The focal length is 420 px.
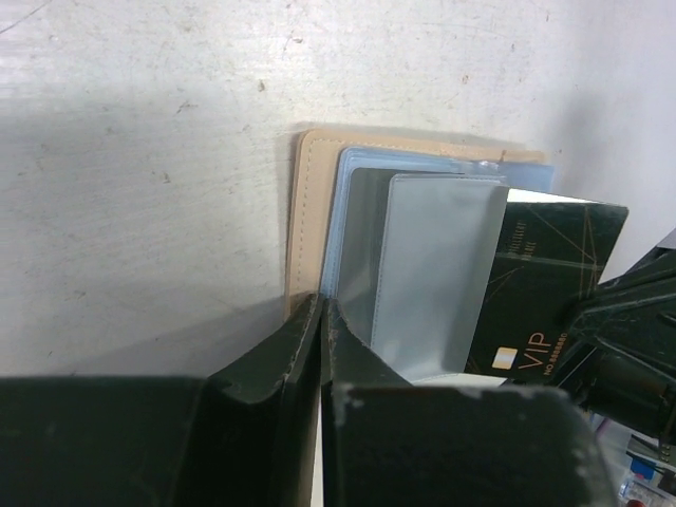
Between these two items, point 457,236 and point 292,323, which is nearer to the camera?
point 292,323

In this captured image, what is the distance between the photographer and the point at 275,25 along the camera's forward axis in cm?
12.2

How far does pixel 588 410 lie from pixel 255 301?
1.275 ft

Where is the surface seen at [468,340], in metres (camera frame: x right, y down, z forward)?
(0.057, 0.036, 0.179)

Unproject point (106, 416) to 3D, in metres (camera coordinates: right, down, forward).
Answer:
(-0.018, 0.012, 0.032)

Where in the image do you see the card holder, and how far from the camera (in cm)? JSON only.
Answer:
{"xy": [308, 210], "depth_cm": 14.1}

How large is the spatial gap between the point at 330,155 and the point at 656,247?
54.8 cm

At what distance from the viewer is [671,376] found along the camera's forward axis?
174 millimetres

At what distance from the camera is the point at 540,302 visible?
0.172m

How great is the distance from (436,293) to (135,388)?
5.74 inches

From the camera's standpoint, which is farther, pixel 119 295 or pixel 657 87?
pixel 657 87

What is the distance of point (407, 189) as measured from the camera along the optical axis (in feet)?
0.497

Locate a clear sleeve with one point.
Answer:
(438, 263)

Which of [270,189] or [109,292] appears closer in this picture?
[109,292]

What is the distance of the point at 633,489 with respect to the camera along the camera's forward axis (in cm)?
67.4

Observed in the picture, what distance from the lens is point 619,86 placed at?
0.304m

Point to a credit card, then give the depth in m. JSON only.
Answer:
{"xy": [541, 276], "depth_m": 0.167}

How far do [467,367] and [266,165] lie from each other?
0.124m

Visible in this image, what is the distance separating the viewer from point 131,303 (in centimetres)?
11.3

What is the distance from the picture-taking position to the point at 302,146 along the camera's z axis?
134mm
